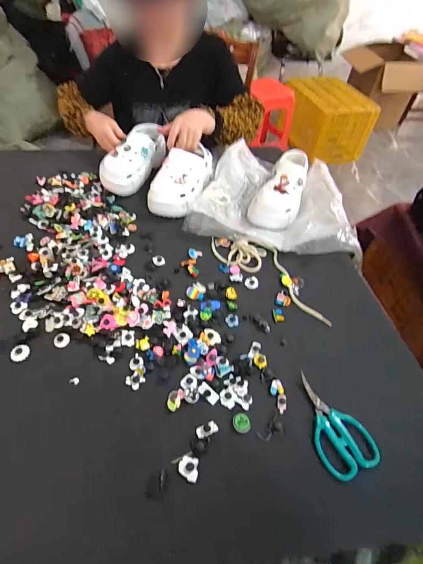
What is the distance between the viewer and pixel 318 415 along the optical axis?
523 millimetres

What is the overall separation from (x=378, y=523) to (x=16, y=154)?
4.529 ft

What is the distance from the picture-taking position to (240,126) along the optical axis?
913 millimetres

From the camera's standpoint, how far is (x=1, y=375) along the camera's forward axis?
20.49 inches

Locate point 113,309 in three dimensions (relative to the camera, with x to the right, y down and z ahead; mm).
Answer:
(-183, 50, 602)

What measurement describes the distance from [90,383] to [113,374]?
39mm

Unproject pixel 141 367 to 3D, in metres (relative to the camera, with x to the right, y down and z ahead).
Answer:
(-0.117, 0.142, 0.543)

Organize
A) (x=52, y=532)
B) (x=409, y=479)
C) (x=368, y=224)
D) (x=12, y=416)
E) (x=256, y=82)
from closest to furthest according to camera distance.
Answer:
(x=52, y=532) → (x=12, y=416) → (x=409, y=479) → (x=368, y=224) → (x=256, y=82)

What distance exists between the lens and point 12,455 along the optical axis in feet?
1.577

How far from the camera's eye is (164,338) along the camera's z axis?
584mm

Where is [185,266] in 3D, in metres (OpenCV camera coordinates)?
(-0.057, -0.034, 0.696)

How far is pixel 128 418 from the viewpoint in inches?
19.71

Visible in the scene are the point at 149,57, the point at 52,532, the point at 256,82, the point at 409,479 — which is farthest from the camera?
the point at 256,82

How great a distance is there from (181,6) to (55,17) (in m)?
1.781

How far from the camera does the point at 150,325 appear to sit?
0.591 meters

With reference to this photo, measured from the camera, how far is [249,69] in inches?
52.62

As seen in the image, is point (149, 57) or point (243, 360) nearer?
point (243, 360)

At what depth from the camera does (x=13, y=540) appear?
439 millimetres

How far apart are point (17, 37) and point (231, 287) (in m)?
2.581

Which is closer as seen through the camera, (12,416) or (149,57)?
(12,416)

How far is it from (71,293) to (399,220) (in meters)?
1.478

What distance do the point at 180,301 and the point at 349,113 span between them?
2231 mm

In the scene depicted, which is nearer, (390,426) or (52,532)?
(52,532)
